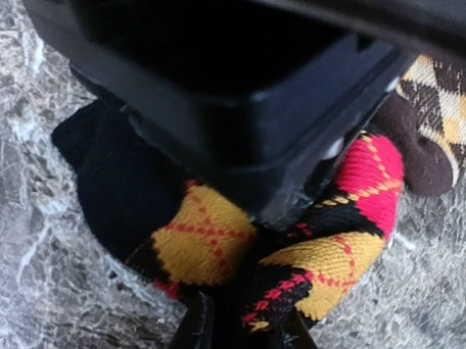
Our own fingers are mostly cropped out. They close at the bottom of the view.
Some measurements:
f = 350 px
<question>Tell me which way, left or right, the TCP should go for the marble located at x=35, y=317. Return JSON.</question>
<answer>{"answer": "left"}</answer>
